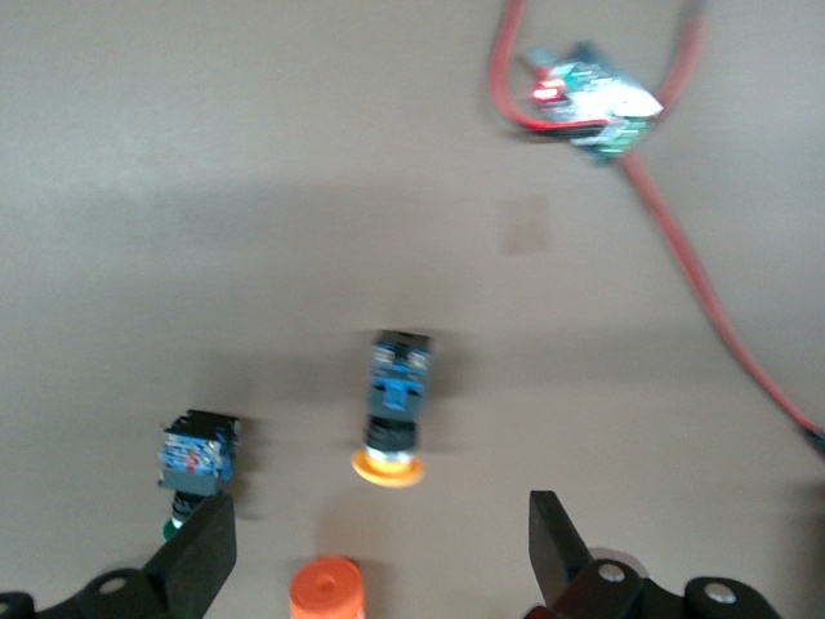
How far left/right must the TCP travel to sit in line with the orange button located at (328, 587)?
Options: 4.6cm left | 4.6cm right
4.6cm left
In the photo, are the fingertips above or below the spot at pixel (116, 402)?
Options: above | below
below
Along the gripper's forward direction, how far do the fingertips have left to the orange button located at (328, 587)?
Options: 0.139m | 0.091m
0.139m
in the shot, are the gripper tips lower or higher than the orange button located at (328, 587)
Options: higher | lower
higher
